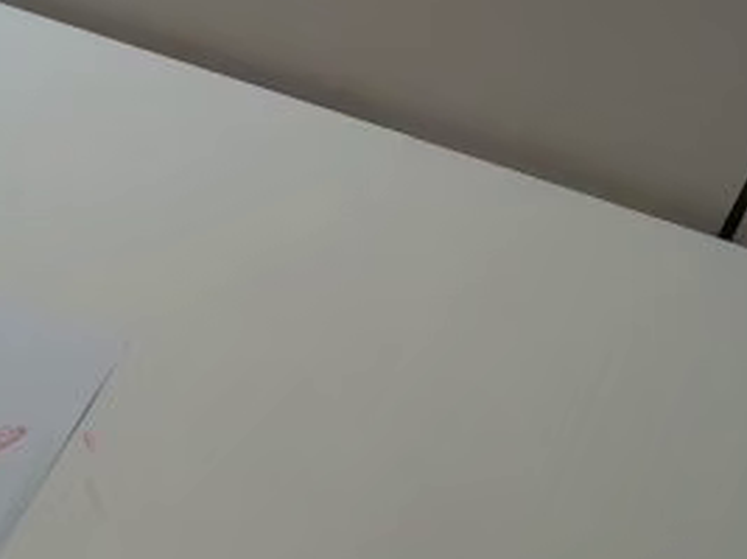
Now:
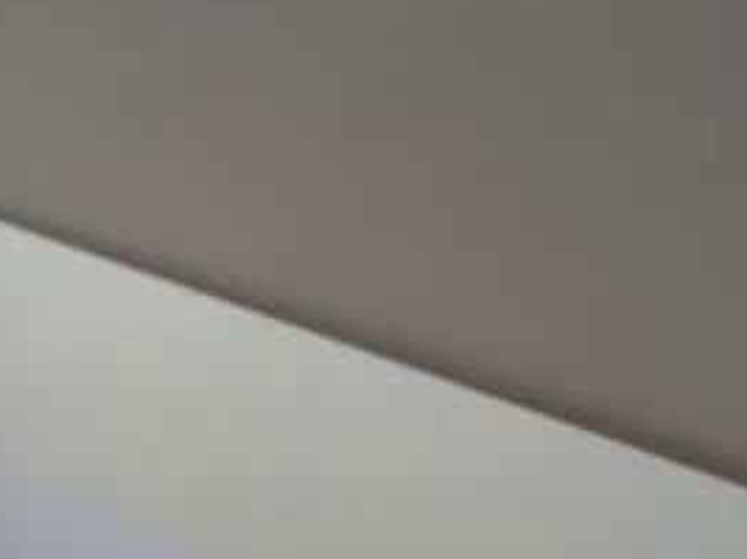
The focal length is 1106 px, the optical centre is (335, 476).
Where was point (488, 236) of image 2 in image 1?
out of view
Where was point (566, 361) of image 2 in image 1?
out of view
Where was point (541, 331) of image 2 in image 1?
out of view
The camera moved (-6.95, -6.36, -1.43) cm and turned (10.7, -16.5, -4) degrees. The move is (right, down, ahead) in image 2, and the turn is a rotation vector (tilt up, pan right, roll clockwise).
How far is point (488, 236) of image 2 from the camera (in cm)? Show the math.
Match in image 1: out of view, so can't triangulate
Depth by eye ≈ 39.8 cm
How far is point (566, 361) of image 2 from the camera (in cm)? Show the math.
Match in image 1: out of view, so can't triangulate
Depth by eye ≈ 41.1 cm
